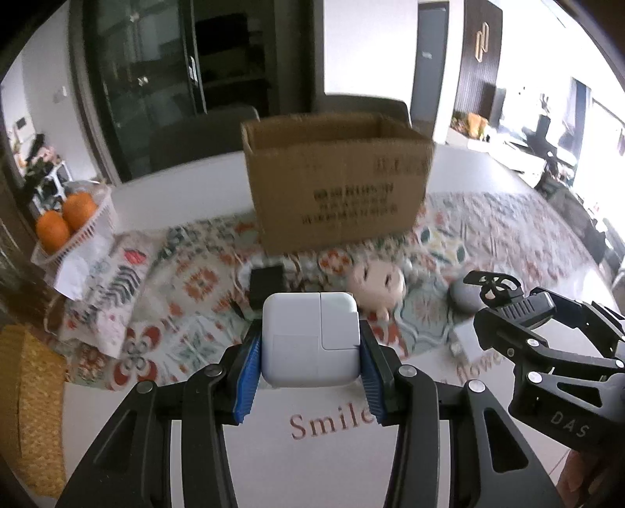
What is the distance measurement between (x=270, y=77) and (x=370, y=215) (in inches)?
59.80

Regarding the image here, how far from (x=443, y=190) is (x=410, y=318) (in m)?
0.349

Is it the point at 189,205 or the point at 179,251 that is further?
the point at 189,205

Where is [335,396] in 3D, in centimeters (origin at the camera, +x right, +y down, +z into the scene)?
(2.6, 13.0, 21.3)

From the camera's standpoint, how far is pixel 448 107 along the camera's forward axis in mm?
2015

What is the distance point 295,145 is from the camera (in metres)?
0.337

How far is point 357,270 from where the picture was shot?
0.274 m

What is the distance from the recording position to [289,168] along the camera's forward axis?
23.2 cm

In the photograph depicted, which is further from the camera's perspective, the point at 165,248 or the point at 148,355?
the point at 165,248

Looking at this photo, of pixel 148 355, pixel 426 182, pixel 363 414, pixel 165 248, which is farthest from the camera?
pixel 165 248

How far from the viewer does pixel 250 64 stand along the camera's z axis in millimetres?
2164

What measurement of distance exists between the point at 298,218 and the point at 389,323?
165 mm

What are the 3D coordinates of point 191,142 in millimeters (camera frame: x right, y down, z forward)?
(-351, -368, 586)

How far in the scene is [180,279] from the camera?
1.021 ft

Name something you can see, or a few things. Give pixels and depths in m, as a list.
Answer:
- open cardboard box [335, 183]: 0.258 m
- white square power adapter [310, 338]: 0.100 m
- pink pig toy [377, 283]: 0.258 m
- cloth [488, 234]: 0.365 m

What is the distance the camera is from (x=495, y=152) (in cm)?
198.0

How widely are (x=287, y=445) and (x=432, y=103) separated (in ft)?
11.851

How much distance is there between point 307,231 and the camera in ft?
0.996
